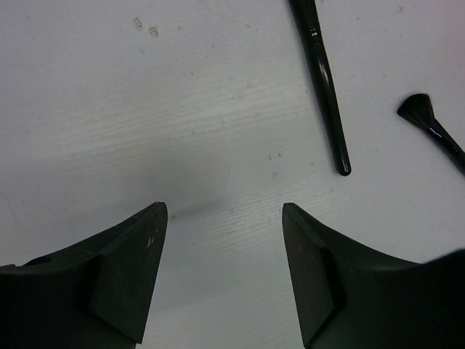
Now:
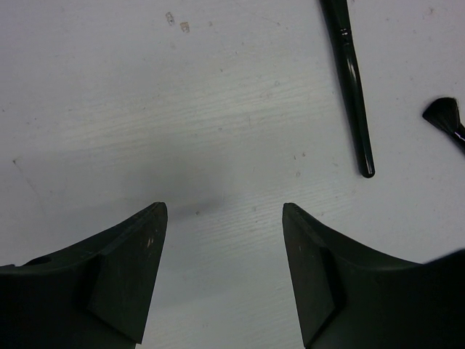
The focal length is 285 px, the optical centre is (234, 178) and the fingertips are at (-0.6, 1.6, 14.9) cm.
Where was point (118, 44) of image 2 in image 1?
[85, 51]
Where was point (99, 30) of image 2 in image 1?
[66, 37]
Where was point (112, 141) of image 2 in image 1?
[84, 148]
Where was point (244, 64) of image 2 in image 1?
[215, 67]
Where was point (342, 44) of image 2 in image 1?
[313, 45]
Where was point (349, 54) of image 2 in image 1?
[319, 54]
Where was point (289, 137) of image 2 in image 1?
[264, 138]
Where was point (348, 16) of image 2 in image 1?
[317, 16]
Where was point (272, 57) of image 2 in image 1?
[243, 59]
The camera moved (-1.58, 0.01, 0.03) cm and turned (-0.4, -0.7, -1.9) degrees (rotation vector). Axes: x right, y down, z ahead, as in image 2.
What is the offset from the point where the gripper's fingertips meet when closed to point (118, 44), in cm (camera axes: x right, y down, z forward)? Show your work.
In image 1: (85, 51)
Lens distortion: small
Without the rotation = (85, 51) rotated by (0.4, 0.7, 1.9) degrees = (93, 45)
Disparity in x = 93 - 118 = -25 px
Pixels from centre = 93 - 234 = -141 px
Depth = (focal length * move right - pixels from centre * move ahead) / disparity = (285 * (-1.58) - (-141) * 0.03) / (-25) = (-450.3 - (-4.23)) / (-25) = -446.07 / (-25) = 17.8 cm
Right of the camera: about -7.4 cm
Down from the camera: about -8.5 cm
From the fingertips = (right, down, depth) - fingertips = (-7.4, -8.5, 17.8) - (-0.6, 1.6, 14.9) = (-6.8, -10.1, 2.9) cm
Between the fingers? no
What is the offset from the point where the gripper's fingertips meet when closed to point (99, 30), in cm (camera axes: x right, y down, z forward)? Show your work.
In image 1: (66, 37)
Lens distortion: small
Without the rotation = (66, 37) rotated by (0.4, 0.7, 1.9) degrees = (75, 30)
Disparity in x = 75 - 99 = -24 px
Pixels from centre = 75 - 234 = -159 px
Depth = (focal length * move right - pixels from centre * move ahead) / disparity = (285 * (-1.58) - (-159) * 0.03) / (-24) = (-450.3 - (-4.77)) / (-24) = -445.53 / (-24) = 18.6 cm
Right of the camera: about -8.9 cm
Down from the camera: about -9.9 cm
From the fingertips = (right, down, depth) - fingertips = (-8.9, -9.9, 18.6) - (-0.6, 1.6, 14.9) = (-8.3, -11.5, 3.7) cm
Between the fingers? no
